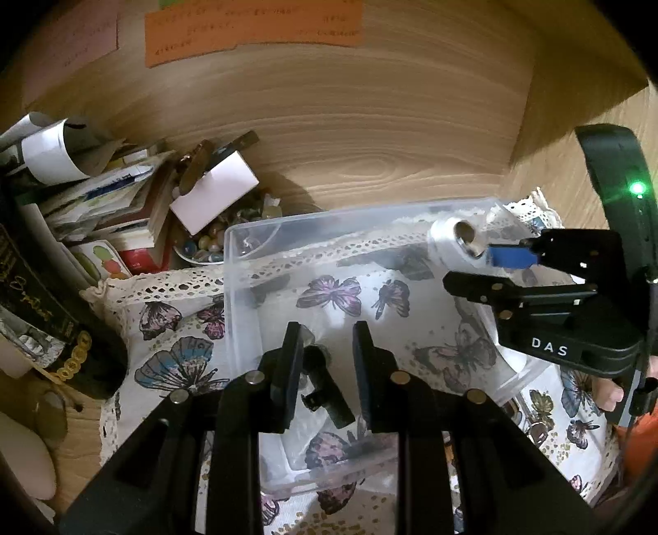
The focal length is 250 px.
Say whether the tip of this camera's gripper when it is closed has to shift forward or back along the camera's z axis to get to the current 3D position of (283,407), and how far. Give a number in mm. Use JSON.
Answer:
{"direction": "back", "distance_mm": 62}

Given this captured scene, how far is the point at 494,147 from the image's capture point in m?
0.319

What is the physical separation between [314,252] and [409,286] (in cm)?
9.4

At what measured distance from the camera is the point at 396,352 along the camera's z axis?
18.2 cm

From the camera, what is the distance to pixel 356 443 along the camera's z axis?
0.437 ft

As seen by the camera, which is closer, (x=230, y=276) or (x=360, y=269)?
(x=230, y=276)

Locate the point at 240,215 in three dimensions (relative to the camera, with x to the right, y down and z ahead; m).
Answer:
(-0.078, -0.045, 0.210)

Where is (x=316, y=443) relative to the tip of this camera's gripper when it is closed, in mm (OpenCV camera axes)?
(-8, 79, 2)

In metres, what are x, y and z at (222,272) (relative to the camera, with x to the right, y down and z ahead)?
(-0.086, 0.005, 0.192)

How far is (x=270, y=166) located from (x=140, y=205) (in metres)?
0.152

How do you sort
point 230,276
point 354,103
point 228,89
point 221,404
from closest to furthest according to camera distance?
point 221,404, point 230,276, point 228,89, point 354,103

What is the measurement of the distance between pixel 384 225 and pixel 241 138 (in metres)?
0.162

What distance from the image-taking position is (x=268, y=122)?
21.9 centimetres

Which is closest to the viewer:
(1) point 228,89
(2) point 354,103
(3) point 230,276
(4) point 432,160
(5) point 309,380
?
(3) point 230,276

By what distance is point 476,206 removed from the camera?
220mm

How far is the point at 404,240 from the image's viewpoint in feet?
0.882

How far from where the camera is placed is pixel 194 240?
7.59 inches

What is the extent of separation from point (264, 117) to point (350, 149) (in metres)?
0.106

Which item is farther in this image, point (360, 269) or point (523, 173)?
point (523, 173)

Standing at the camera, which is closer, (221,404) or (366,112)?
(221,404)

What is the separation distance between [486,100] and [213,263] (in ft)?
1.323

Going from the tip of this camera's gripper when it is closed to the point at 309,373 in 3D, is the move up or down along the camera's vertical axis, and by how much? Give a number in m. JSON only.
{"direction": "down", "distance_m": 0.037}

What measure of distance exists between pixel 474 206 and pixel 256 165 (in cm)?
23.1

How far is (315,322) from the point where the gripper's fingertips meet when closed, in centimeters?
7.0

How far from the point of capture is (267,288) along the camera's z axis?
216mm

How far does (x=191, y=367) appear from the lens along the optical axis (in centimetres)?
15.6

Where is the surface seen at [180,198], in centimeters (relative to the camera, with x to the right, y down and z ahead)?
(-11.8, -5.3, 17.0)
